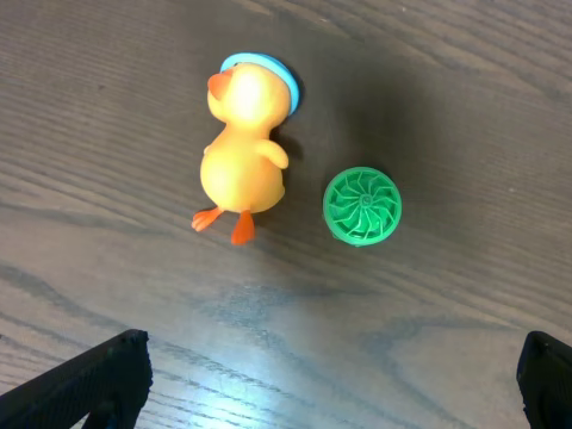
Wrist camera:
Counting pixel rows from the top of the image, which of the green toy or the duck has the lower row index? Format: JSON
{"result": "the duck"}
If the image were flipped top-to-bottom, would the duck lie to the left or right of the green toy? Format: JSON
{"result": "left"}
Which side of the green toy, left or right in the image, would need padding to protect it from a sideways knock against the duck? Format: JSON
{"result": "left"}
